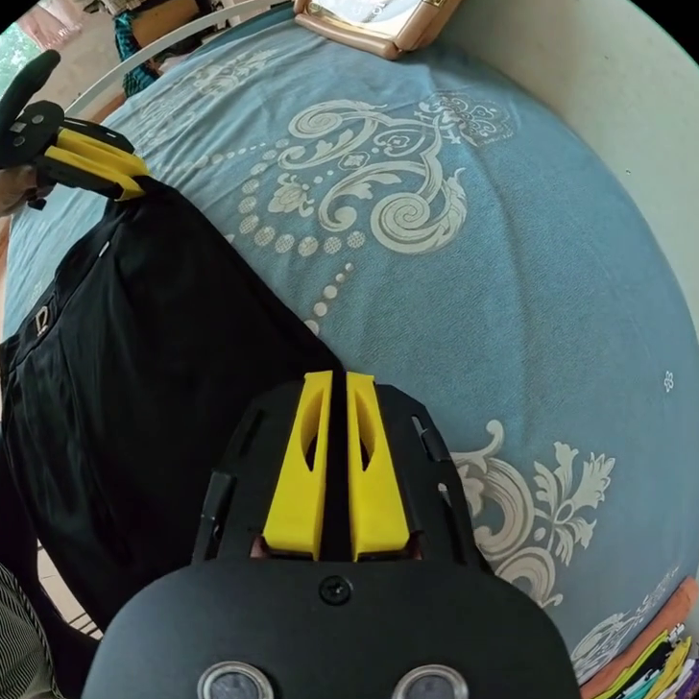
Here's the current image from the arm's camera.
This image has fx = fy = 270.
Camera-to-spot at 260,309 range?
219 mm

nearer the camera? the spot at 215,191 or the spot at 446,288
the spot at 446,288

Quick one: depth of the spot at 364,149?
258 mm

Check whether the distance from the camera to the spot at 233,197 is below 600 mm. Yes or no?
yes

